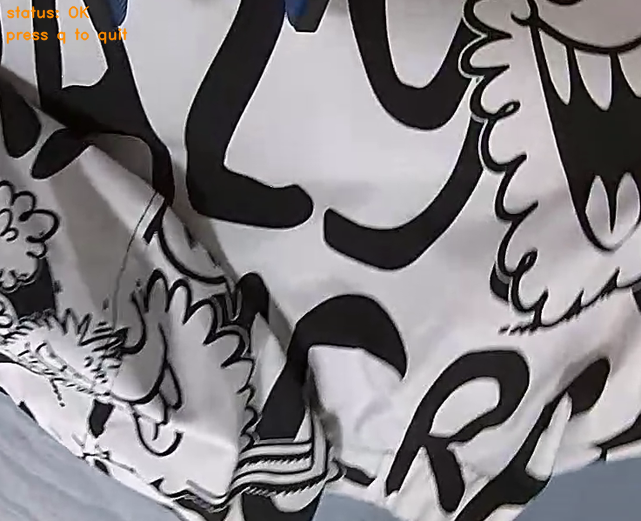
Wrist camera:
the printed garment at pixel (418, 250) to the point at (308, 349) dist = 65 millimetres
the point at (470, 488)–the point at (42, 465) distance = 445 millimetres
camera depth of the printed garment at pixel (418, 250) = 178 millimetres
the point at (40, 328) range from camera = 166 millimetres
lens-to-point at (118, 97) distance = 175 millimetres
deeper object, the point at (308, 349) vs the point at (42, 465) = the point at (42, 465)
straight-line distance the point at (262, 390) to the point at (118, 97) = 123 millimetres
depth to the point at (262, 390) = 204 millimetres
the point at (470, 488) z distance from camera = 229 millimetres
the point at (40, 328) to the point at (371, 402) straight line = 135 millimetres
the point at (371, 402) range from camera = 225 millimetres
